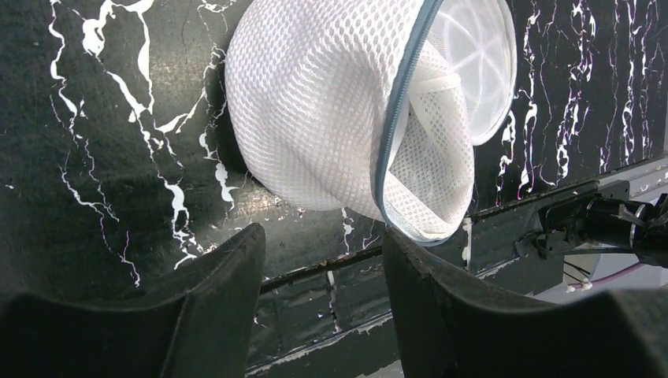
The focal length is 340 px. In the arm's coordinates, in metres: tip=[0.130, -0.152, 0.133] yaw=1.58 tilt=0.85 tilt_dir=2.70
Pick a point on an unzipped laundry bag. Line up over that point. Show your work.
Unzipped laundry bag: at (312, 101)
Where the gripper would land: (251, 196)
Offset right in the image: about 0.005 m
Offset up in the image: about 0.058 m
Image right, in the arm's axes = (cos(yaw), sin(yaw)) = (cos(1.58), sin(1.58)) = (-0.009, 1.000)
Image up, in the arm's axes = (-sin(yaw), cos(yaw)) = (-1.000, -0.009)
Move = offset right * image right + offset up * image up = 0.005 * (-0.009, 1.000) + 0.058 * (-1.000, -0.009) = (-0.058, 0.004) m
Target = tip + move = (0.130, -0.152) + (-0.058, 0.004) = (0.072, -0.148) m
Length of the move = sqrt((-0.058)^2 + 0.004^2) = 0.058 m
Lined up before moving (within 0.02 m)? 0.058 >= 0.02, so no
